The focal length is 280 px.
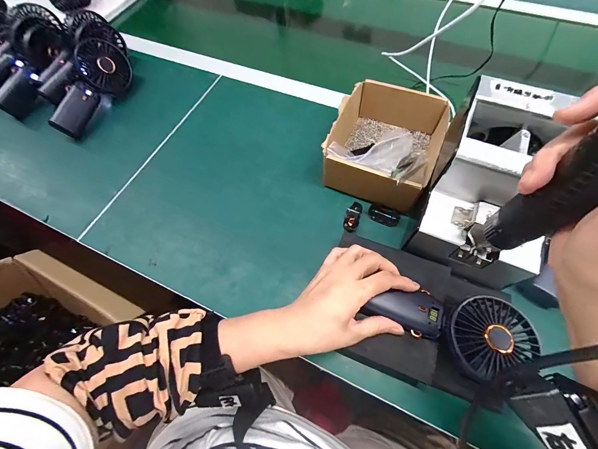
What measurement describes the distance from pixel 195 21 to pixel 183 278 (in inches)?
43.23

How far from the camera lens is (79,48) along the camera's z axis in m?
0.547

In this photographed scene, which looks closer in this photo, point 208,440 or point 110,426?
point 110,426

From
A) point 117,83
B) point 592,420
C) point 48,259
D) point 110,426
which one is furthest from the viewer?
point 48,259

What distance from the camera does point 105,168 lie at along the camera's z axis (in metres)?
1.016

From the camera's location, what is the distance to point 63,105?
0.555m

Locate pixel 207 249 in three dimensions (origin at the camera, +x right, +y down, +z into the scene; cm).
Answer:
(-13.5, 3.6, 41.7)

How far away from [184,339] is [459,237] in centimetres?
30.8

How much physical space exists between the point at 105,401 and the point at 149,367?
4.3 cm

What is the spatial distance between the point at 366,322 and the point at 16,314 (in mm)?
1085

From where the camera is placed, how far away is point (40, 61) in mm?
629

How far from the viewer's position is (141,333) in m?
0.290

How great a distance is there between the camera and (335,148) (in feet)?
1.297

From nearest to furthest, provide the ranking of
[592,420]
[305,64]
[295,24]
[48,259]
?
[592,420], [48,259], [305,64], [295,24]

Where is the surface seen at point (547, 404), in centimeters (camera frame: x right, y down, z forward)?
(16.7, 12.1, 19.0)

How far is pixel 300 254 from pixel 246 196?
127mm

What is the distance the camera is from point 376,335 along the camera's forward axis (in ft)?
0.998

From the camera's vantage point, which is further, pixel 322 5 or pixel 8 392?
pixel 322 5

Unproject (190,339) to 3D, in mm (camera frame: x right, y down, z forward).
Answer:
(-107, 113, 279)

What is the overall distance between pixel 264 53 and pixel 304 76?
373 millimetres

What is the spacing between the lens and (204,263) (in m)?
0.407

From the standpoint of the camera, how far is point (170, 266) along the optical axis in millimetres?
409

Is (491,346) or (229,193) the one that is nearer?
(491,346)
